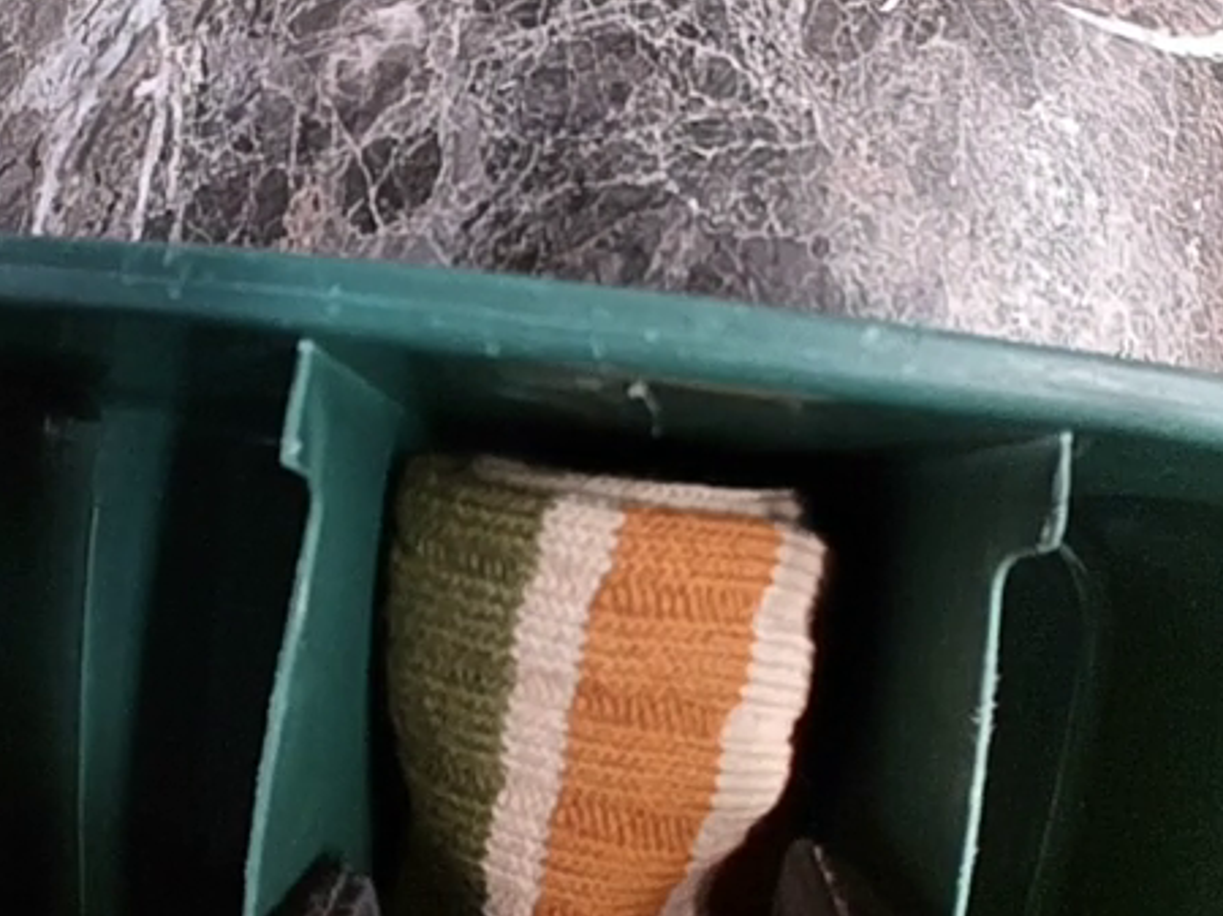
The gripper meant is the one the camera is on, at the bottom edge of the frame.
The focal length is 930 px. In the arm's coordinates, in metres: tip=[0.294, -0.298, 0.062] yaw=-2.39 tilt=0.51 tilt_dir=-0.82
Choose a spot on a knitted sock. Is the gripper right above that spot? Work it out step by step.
Knitted sock: at (599, 634)
Going straight down, the gripper lands at: (577, 902)
Error right in the picture: about 0.002 m
Error up in the picture: about 0.033 m
Picture right, in the arm's axes = (cos(yaw), sin(yaw)) = (cos(-2.39), sin(-2.39)) = (-0.731, -0.683)
Picture up, in the arm's axes = (-sin(yaw), cos(yaw)) = (0.683, -0.731)
Move = error right * picture right + error up * picture up = 0.002 * (-0.731, -0.683) + 0.033 * (0.683, -0.731) = (0.021, -0.025) m
New position = tip + move = (0.294, -0.298) + (0.021, -0.025) = (0.315, -0.323) m
Length of the move = sqrt(0.021^2 + (-0.025)^2) = 0.033 m
Lined up (within 0.02 m)? 0.033 >= 0.02, so no
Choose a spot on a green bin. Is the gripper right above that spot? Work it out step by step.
Green bin: at (50, 493)
Going straight down, the gripper lands at: (577, 902)
Error right in the picture: about -0.081 m
Error up in the picture: about 0.045 m
Picture right, in the arm's axes = (cos(yaw), sin(yaw)) = (cos(-2.39), sin(-2.39)) = (-0.731, -0.683)
Picture up, in the arm's axes = (-sin(yaw), cos(yaw)) = (0.683, -0.731)
Move = error right * picture right + error up * picture up = -0.081 * (-0.731, -0.683) + 0.045 * (0.683, -0.731) = (0.090, 0.022) m
New position = tip + move = (0.294, -0.298) + (0.090, 0.022) = (0.384, -0.276) m
Length of the move = sqrt(0.090^2 + 0.022^2) = 0.093 m
Lined up (within 0.02 m)? 0.093 >= 0.02, so no
